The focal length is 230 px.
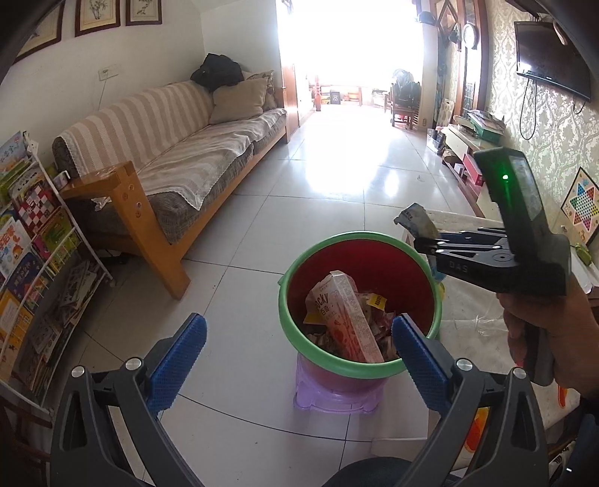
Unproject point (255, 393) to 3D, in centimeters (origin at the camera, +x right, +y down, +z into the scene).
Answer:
(-13.6, 43.4, 60.6)

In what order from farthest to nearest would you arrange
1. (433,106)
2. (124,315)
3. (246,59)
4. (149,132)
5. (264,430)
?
(433,106) > (246,59) > (149,132) > (124,315) > (264,430)

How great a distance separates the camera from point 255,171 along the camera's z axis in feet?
5.49

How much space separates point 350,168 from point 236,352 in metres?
1.49

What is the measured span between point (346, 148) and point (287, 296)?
78.47 inches

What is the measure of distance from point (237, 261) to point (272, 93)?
1631 millimetres

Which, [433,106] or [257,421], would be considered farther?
[433,106]

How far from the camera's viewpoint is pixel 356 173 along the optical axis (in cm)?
157.7

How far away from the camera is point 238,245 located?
3.548 ft

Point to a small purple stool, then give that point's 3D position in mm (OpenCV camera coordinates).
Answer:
[337, 397], at (81, 315, 425)

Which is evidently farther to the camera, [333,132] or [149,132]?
[333,132]

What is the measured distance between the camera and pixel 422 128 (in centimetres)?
252.4

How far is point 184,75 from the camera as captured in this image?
140.9 centimetres

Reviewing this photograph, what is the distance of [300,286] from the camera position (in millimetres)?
374

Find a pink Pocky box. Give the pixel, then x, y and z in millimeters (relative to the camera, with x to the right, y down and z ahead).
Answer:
(348, 318), at (68, 93, 308)

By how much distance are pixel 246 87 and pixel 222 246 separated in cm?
139.5

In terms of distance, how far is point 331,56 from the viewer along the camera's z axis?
10.296 feet

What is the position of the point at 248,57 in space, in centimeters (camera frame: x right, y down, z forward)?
(-49.7, -185.9, 157.5)

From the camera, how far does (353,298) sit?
324 millimetres
